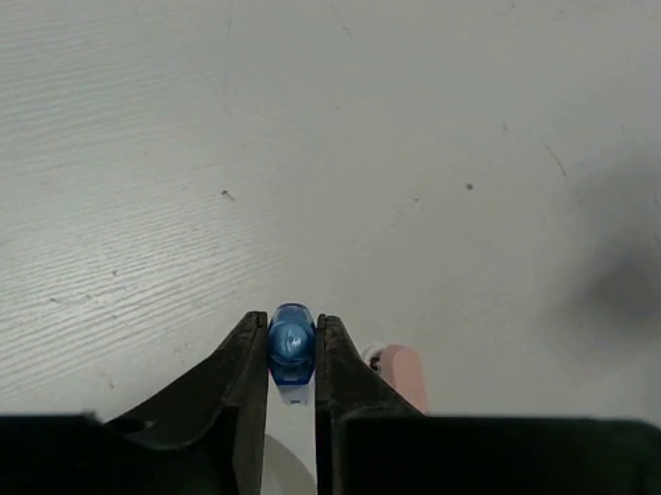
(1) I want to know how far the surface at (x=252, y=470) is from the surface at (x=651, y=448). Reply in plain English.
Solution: Around 83 mm, point to point.
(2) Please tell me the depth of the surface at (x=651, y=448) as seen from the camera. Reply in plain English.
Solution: The surface at (x=651, y=448) sits about 34 mm away.
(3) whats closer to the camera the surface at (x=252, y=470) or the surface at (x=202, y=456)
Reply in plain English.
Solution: The surface at (x=202, y=456) sits closer.
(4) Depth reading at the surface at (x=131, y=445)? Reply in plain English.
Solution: Depth: 41 mm.
